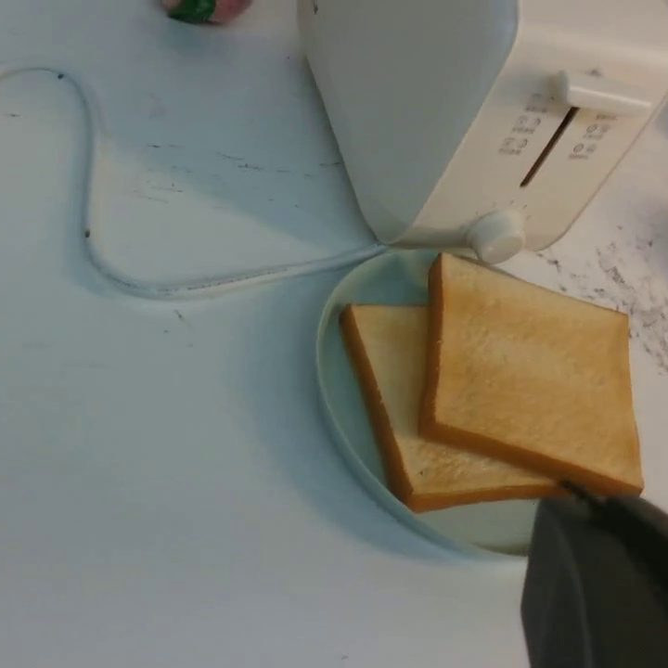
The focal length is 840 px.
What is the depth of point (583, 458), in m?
0.415
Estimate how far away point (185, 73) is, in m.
0.553
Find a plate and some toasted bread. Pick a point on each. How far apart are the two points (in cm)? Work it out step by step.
Plate: pixel (488, 527), depth ≈ 41.0 cm
Toasted bread: pixel (525, 402), depth ≈ 42.4 cm
Offset across the image ≈ 6.4 cm
Depth offset = 42.4 − 41.0 = 1.4 cm
Total distance = √(offset across the image² + depth offset²) = √(6.4² + 1.4²) = 6.6 cm
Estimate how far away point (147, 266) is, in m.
0.443
